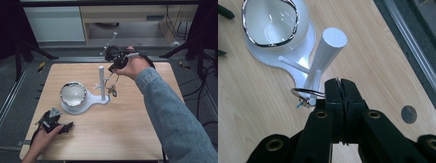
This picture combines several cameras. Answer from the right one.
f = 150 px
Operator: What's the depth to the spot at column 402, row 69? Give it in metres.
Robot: It's roughly 0.422 m from the lens.
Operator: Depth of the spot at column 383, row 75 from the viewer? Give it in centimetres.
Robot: The depth is 40.7 cm.
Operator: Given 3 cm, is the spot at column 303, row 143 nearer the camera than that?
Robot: No
